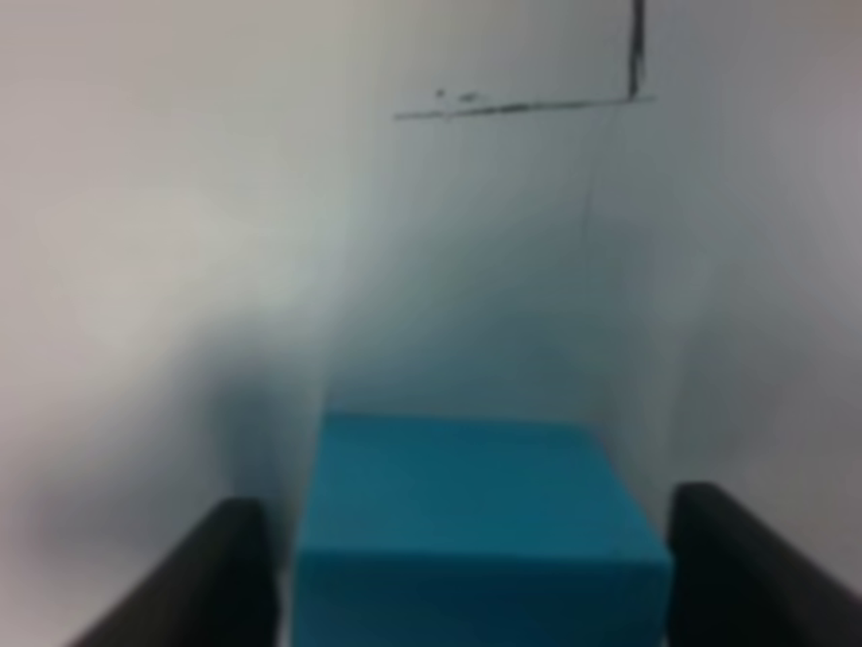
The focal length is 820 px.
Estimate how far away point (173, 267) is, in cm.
11.3
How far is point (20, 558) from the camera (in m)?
0.12
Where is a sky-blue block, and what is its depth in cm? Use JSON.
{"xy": [453, 533], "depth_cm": 8.9}
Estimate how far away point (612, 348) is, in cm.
12.0
